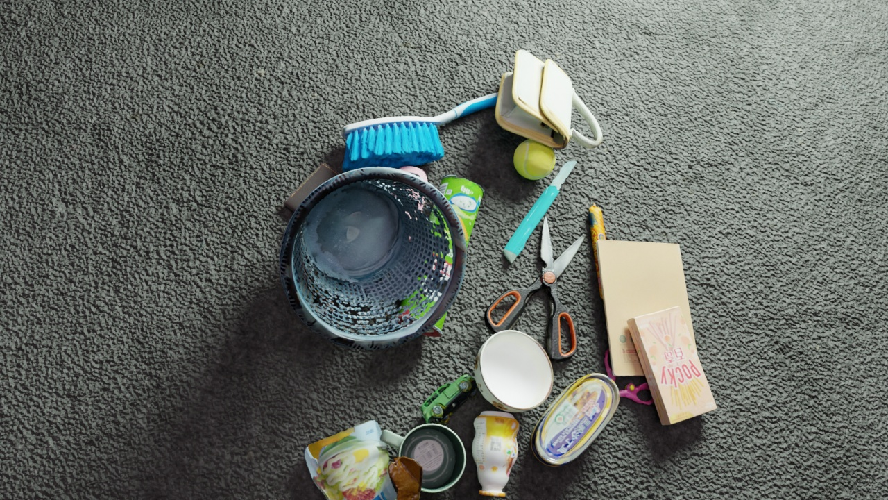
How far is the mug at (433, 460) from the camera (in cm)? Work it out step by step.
Endpoints: (382, 440), (461, 440)
Real span ≈ 10.4 cm
Apparent span = 461 - 382 = 79 px
Focal length ≈ 640 px
Distance = focal length · real span / apparent span = 640 · 10.4 / 79 = 84.3 cm
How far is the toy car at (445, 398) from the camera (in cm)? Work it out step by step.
Endpoints: (425, 422), (471, 375)
Real span ≈ 9.2 cm
Apparent span = √((471 - 425)² + (422 - 375)²) = 66 px
Distance = focal length · real span / apparent span = 640 · 9.2 / 66 = 89.2 cm
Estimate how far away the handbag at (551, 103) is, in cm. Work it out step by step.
Endpoints: (496, 94), (602, 134)
Real span ≈ 18.1 cm
Apparent span = √((602 - 496)² + (134 - 94)²) = 113 px
Distance = focal length · real span / apparent span = 640 · 18.1 / 113 = 102.5 cm
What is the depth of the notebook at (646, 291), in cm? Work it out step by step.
Endpoints: (625, 241), (642, 376)
Real span ≈ 20.6 cm
Apparent span = √((642 - 625)² + (376 - 241)²) = 136 px
Distance = focal length · real span / apparent span = 640 · 20.6 / 136 = 96.9 cm
